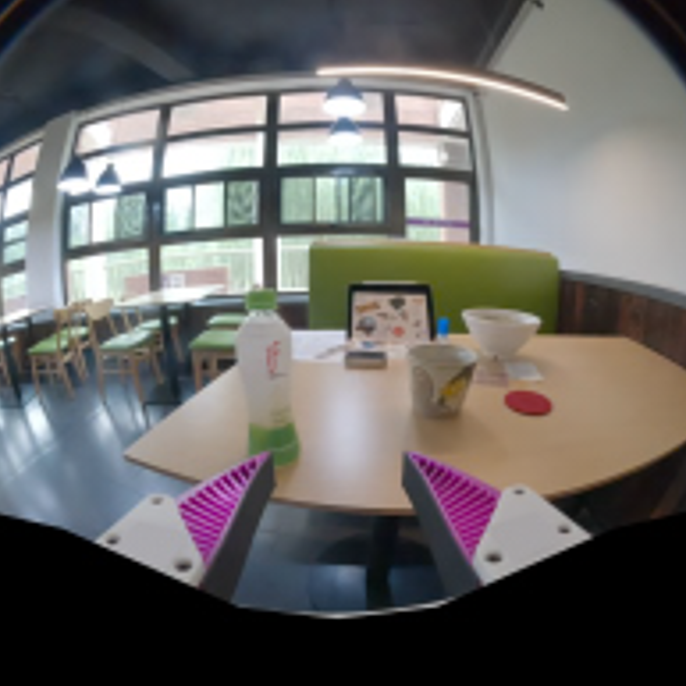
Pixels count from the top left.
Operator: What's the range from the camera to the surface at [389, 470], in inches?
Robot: about 12.4 inches
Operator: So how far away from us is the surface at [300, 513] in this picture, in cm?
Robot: about 113.1 centimetres
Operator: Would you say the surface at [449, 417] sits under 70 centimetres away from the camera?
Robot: yes
